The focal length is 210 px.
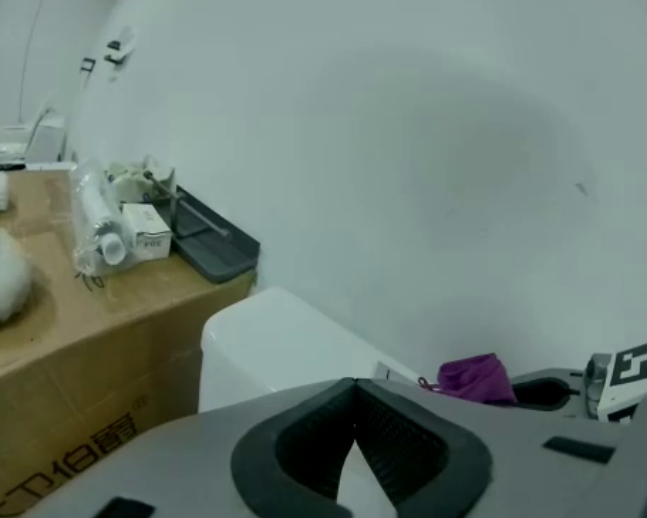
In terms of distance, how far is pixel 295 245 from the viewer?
367 millimetres

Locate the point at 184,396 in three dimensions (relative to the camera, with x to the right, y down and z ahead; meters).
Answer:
(-0.299, 0.277, 0.366)

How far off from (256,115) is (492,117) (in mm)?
395

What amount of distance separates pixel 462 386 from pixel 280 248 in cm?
33.5

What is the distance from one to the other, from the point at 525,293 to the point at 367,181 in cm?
29.0

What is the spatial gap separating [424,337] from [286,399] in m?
0.285

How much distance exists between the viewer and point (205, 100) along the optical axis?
420mm

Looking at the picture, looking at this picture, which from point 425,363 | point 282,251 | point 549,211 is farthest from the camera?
point 282,251

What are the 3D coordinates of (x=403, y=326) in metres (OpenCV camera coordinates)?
(0.123, 0.106, 0.310)

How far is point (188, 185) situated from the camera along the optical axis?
0.463 meters

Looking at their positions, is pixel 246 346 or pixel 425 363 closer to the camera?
pixel 246 346

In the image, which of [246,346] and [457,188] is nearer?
[246,346]

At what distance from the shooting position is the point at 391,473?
6.4 cm

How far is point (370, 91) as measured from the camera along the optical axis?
28.5 centimetres

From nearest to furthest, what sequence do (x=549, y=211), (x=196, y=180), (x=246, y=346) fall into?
1. (x=246, y=346)
2. (x=549, y=211)
3. (x=196, y=180)

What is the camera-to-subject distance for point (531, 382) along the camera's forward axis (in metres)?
0.149

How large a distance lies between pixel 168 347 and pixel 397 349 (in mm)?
358

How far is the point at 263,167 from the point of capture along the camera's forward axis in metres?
0.373

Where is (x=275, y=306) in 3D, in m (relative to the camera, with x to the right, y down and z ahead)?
(-0.052, 0.050, 0.223)

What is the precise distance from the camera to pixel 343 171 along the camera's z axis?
0.318 meters

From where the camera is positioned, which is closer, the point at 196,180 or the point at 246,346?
the point at 246,346

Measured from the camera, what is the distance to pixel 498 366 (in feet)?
0.512
